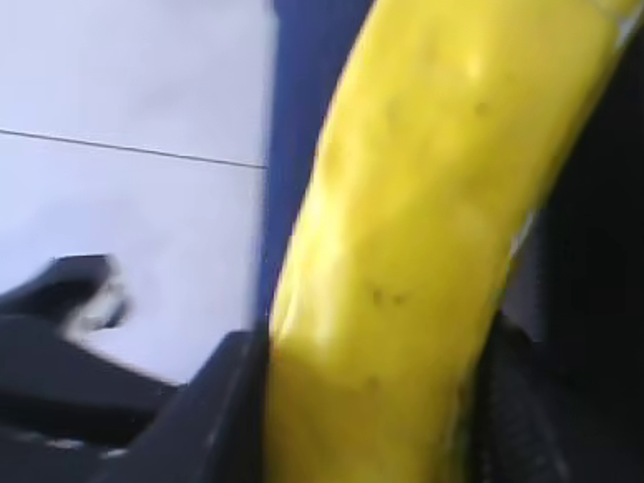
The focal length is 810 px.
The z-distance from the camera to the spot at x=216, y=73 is 0.93 metres.
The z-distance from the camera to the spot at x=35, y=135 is 0.93 metres.
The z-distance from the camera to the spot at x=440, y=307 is 0.10 metres.
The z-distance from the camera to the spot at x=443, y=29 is 0.09 metres.
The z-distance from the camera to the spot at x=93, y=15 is 0.89 metres.
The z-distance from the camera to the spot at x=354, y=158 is 0.10 metres.
